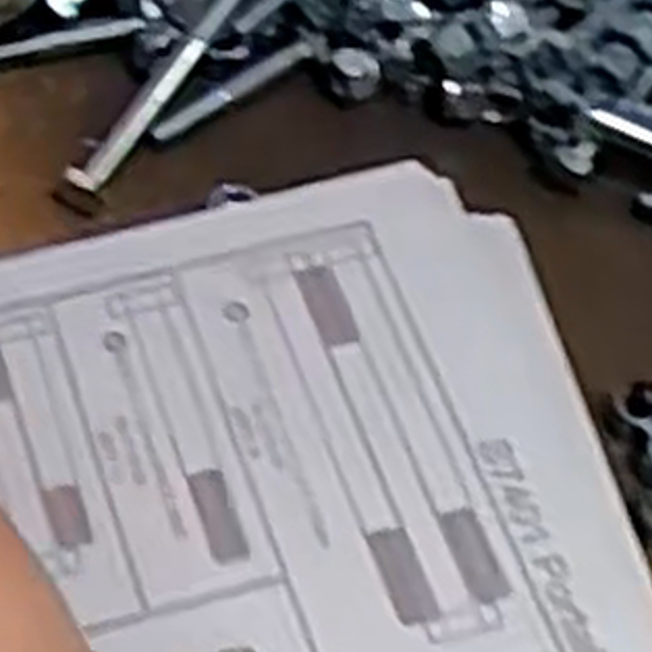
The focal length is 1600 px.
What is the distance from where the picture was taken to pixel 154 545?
42.3 centimetres

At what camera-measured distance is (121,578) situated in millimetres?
418

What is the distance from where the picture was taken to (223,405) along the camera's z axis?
44.5 cm

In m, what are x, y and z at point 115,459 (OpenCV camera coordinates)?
(-0.058, 0.037, 0.435)

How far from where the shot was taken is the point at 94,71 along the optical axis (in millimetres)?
544

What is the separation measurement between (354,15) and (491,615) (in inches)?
8.70

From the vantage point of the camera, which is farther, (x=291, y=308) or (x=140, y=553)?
(x=291, y=308)

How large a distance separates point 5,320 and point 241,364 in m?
0.07

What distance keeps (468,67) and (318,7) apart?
55mm

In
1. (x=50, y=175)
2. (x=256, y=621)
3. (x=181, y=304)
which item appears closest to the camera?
(x=256, y=621)

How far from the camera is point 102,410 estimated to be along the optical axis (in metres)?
0.44

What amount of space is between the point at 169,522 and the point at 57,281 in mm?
80

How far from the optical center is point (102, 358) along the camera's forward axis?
0.45m

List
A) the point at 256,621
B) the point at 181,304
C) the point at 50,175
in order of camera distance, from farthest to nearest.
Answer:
the point at 50,175
the point at 181,304
the point at 256,621

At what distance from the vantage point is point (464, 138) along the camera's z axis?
552 millimetres

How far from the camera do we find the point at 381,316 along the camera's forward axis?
47.1 centimetres

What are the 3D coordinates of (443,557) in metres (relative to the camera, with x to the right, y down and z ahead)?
(0.031, 0.062, 0.432)

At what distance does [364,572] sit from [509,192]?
0.551 ft

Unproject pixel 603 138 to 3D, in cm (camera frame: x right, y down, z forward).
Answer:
(8.9, -6.1, 53.6)

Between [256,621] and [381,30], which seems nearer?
[256,621]

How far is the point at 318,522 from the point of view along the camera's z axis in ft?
1.42

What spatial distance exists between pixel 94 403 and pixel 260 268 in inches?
2.64
